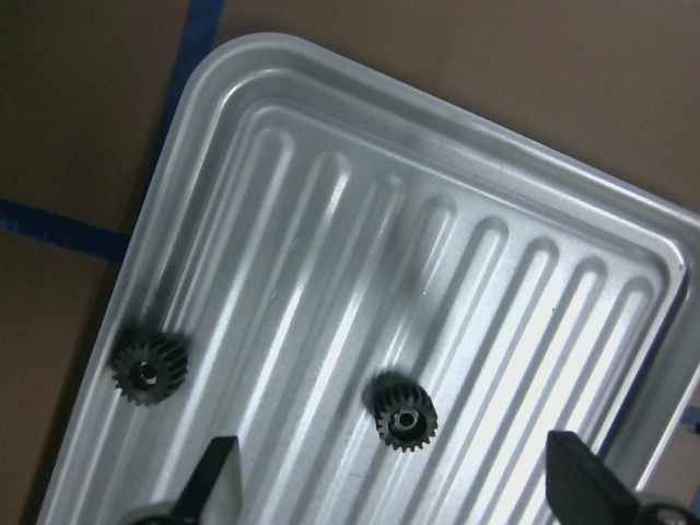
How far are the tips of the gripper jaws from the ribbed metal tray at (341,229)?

roughly 72 mm

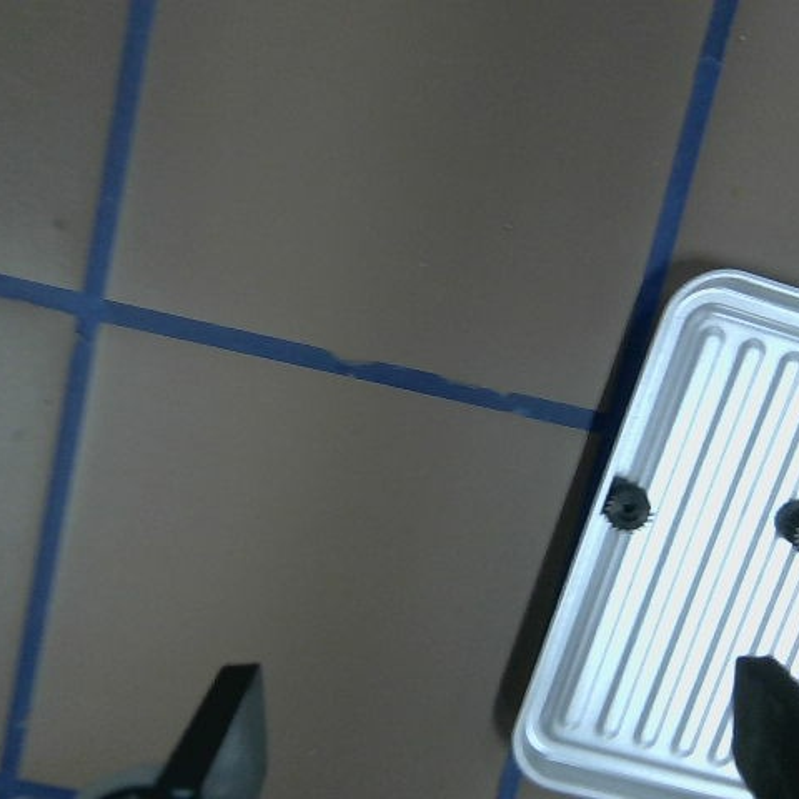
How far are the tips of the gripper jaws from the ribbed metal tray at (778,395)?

roughly 251 mm

